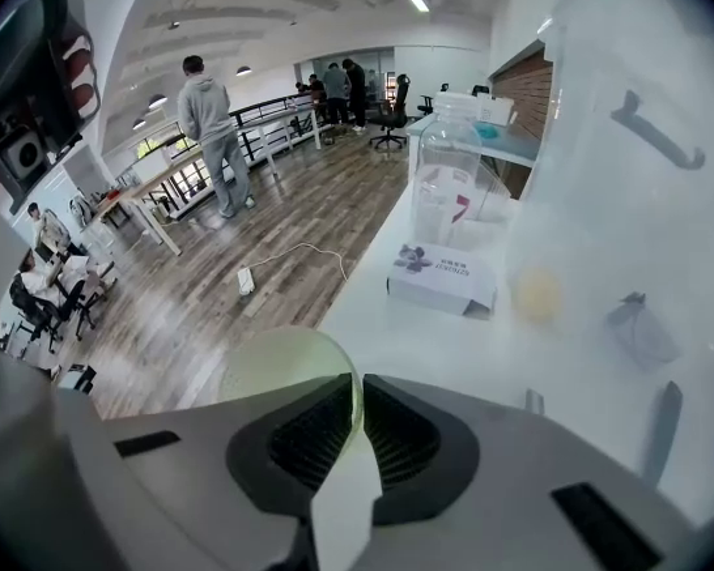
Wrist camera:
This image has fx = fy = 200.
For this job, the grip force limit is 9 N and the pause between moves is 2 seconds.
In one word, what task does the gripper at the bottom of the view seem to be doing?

Grasping

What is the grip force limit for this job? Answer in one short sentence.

The grip force limit is 9 N.

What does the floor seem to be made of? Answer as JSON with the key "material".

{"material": "wood"}

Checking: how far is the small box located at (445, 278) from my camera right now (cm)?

21.4

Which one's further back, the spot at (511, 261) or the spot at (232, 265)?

spot at (232, 265)

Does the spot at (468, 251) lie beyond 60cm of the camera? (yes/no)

no

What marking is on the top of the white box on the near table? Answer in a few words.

A purple flower and dark lettering

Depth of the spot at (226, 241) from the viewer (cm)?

170.9

